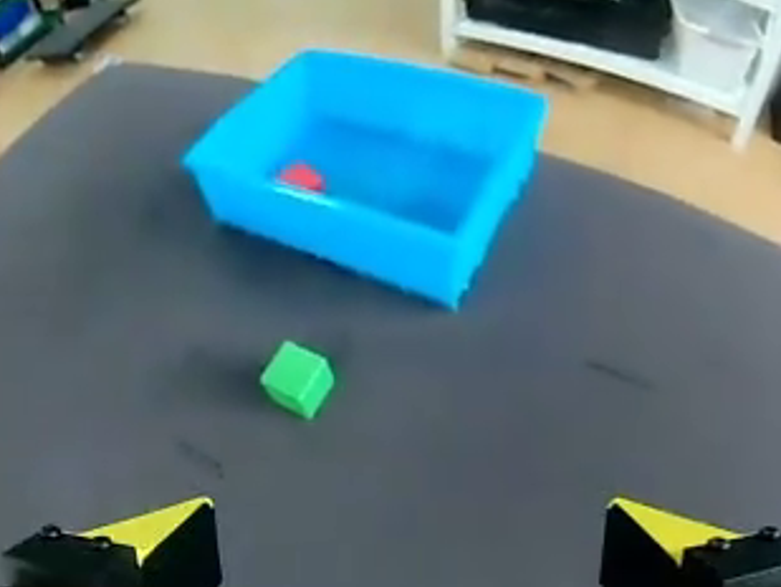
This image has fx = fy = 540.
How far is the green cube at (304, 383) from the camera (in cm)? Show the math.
Real size ≈ 3.9 cm
Edge pixels: (268, 365), (326, 394)
Size in the image = √((326 - 268)² + (394 - 365)²) = 65 px
Distance from the camera = focal length · real size / size in the image = 540 · 3.9 / 65 = 32.4 cm
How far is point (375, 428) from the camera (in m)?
0.316
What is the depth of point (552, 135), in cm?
153.3
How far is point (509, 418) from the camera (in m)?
0.317
